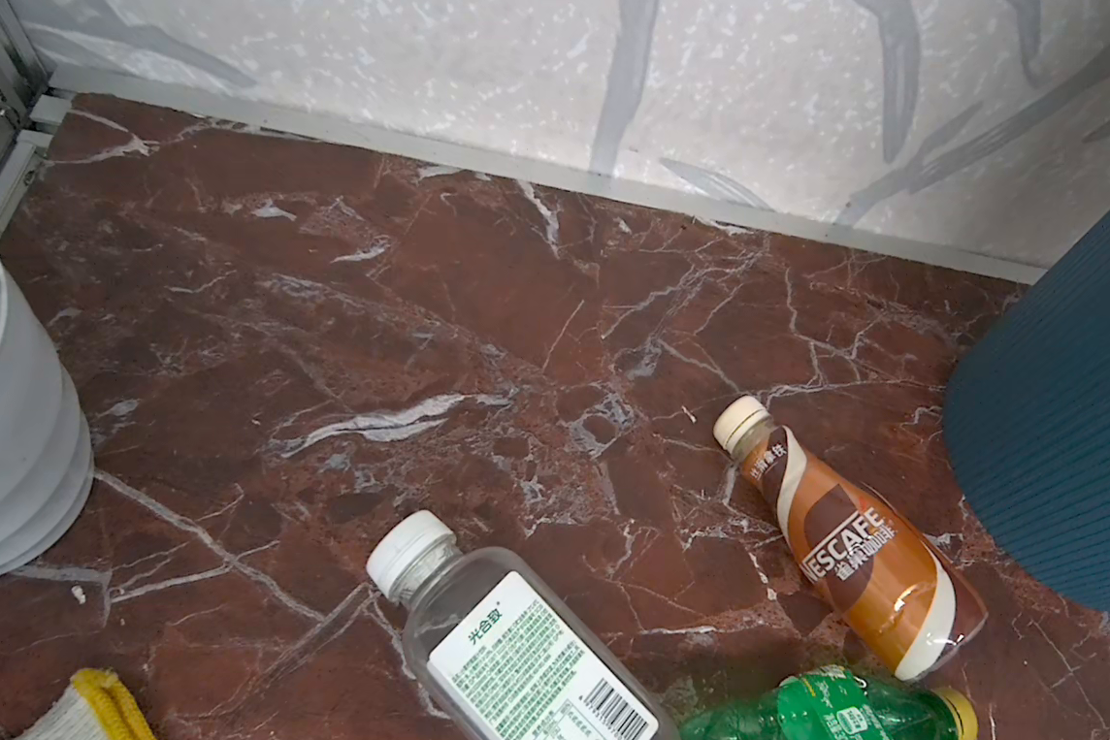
if the fingers only open to 5 in, is the brown bottle narrow enough for them?
Answer: Yes.
In the image, does the brown bottle appear up or down from the green-and-white label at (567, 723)?
Answer: Up.
Direction check: does moving the brown bottle to the green-and-white label mean going left or right in the image?
Answer: Left.
